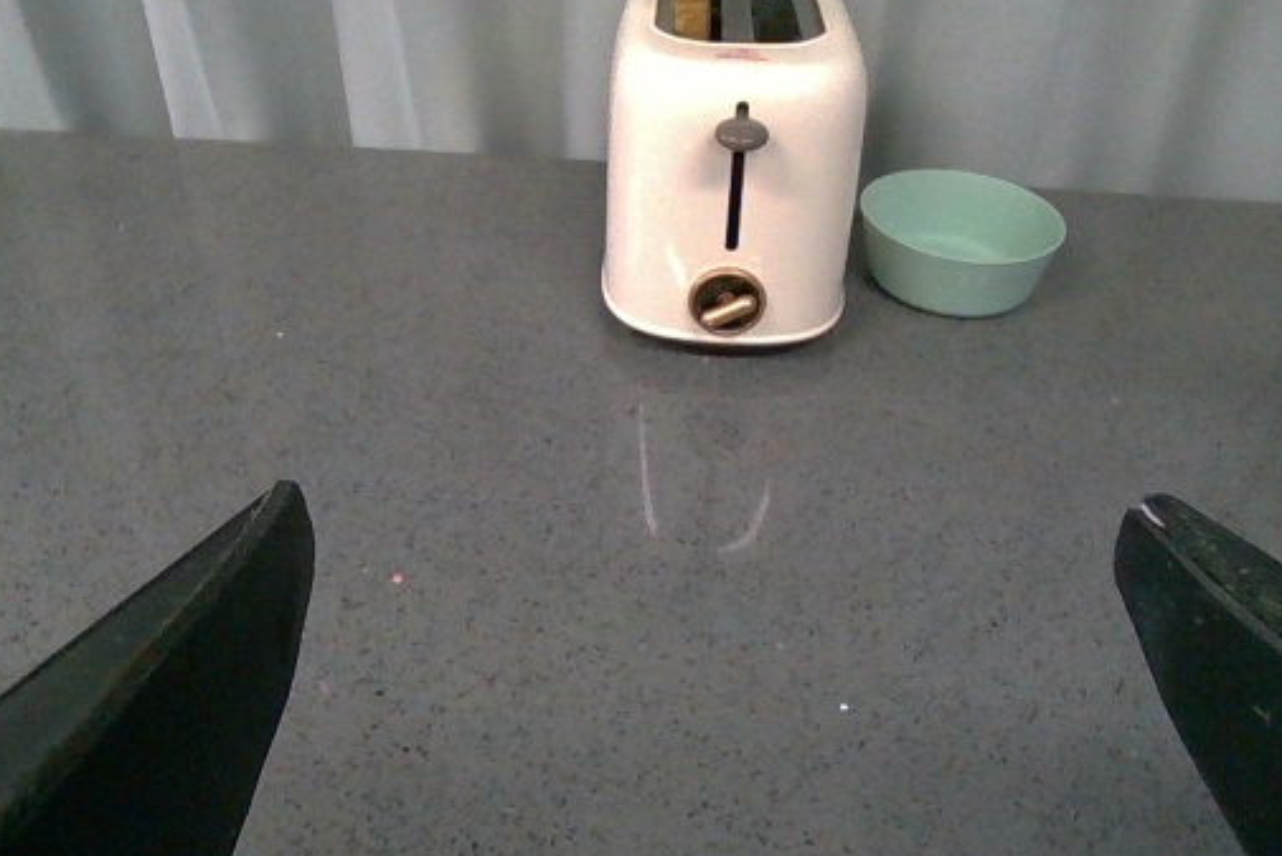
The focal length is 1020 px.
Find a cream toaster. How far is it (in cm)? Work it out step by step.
Position in the image: (732, 151)
Edges: (610, 147), (859, 159)
Span in pixels = sqrt((859 - 610)^2 + (159 - 147)^2) = 249 px
Real span ≈ 12.3 cm
Depth = focal length * real span / span in pixels = 1020 * 12.3 / 249 = 50.4 cm
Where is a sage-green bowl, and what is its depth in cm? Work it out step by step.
Position in the image: (958, 265)
Edges: (866, 243), (1062, 243)
Span in pixels = 1062 - 866 = 196 px
Real span ≈ 11.3 cm
Depth = focal length * real span / span in pixels = 1020 * 11.3 / 196 = 58.8 cm
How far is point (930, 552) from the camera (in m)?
0.43
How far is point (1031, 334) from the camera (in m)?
0.58
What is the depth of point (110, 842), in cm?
6.8
